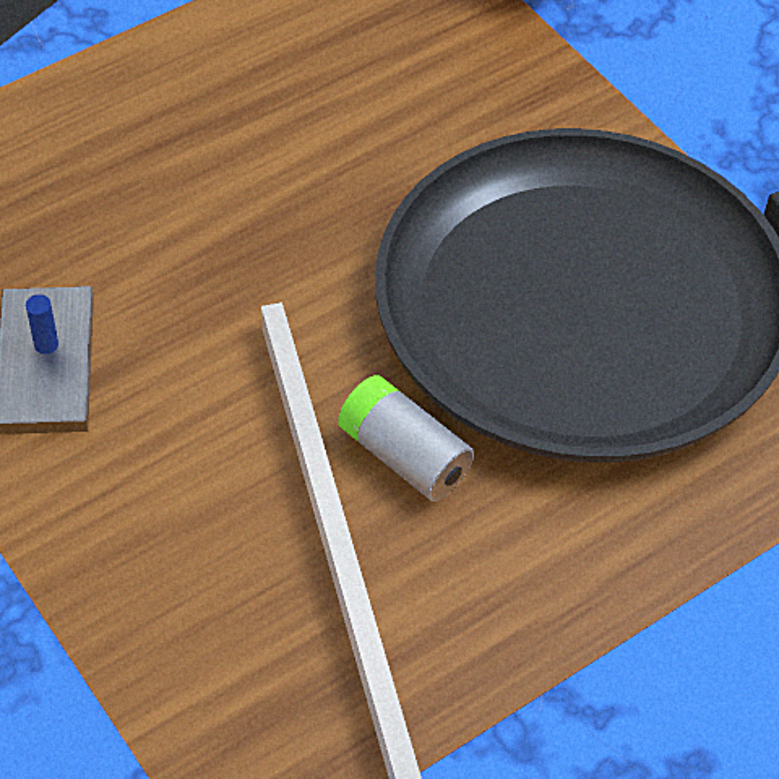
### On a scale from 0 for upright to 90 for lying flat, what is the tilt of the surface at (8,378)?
About 90 deg.

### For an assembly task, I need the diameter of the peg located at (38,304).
About 0.4 inches.

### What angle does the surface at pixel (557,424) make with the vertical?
About 89 deg.

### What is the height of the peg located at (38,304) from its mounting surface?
About 1.1 inches.

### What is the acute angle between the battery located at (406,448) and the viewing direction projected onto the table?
About 49 deg.

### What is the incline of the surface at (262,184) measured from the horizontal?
About 0 deg.

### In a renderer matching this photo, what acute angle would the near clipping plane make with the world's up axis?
About 54 deg.

